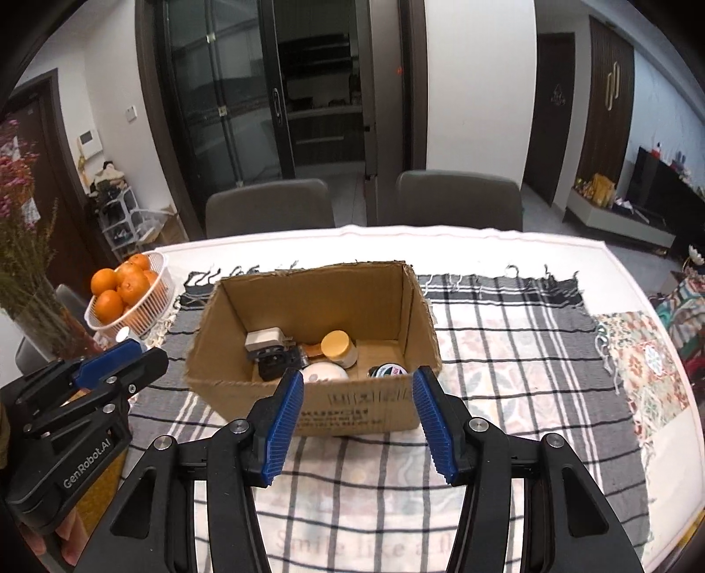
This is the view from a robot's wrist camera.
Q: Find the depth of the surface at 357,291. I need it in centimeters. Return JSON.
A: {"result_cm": 32.8}
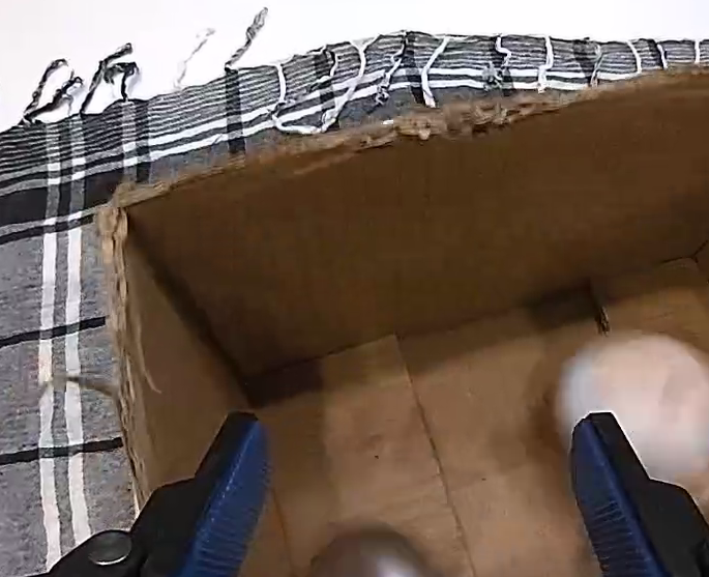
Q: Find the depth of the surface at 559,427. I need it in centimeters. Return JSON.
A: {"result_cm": 24.2}
